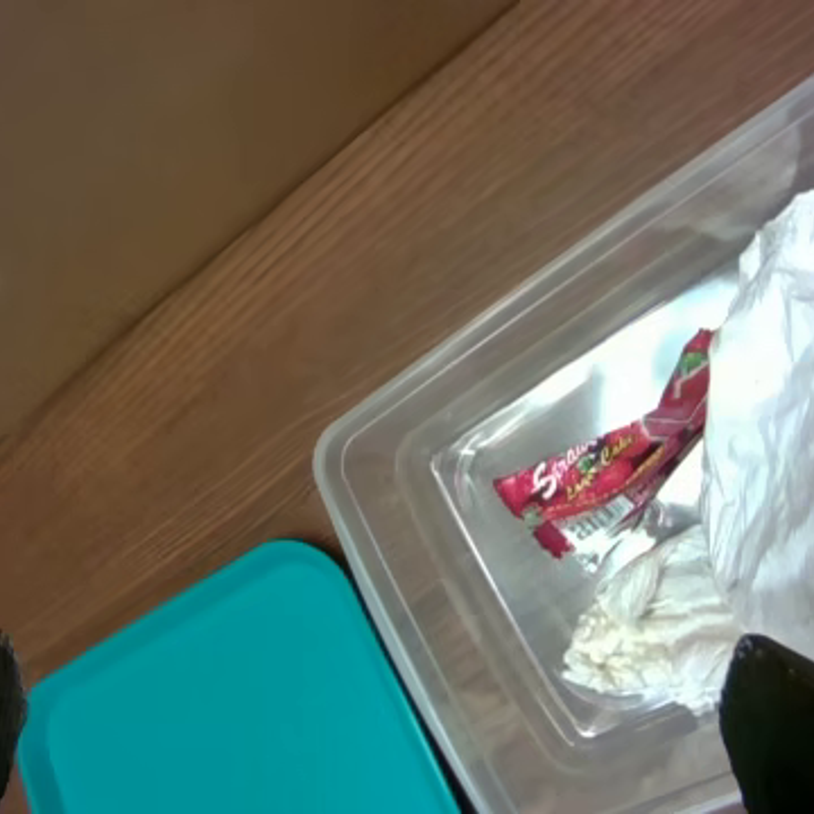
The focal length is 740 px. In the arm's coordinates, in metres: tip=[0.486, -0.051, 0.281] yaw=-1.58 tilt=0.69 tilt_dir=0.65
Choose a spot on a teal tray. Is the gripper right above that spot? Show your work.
Teal tray: at (231, 711)
Going straight down, the gripper lands at: (637, 531)
Gap right in the image ≈ -0.241 m
Gap up in the image ≈ -0.119 m
Image right, in the arm's axes = (cos(yaw), sin(yaw)) = (cos(-1.58), sin(-1.58)) = (-0.009, -1.000)
Image up, in the arm's axes = (-sin(yaw), cos(yaw)) = (1.000, -0.009)
Move = gap right × image right + gap up × image up = -0.241 × (-0.009, -1.000) + (-0.119) × (1.000, -0.009) = (-0.117, 0.242) m
Goal = tip + move = (0.486, -0.051) + (-0.117, 0.242) = (0.369, 0.191) m
Length of the move = √((-0.117)² + 0.242²) = 0.269 m
Lined up (within 0.02 m)? 0.269 ≥ 0.02, so no
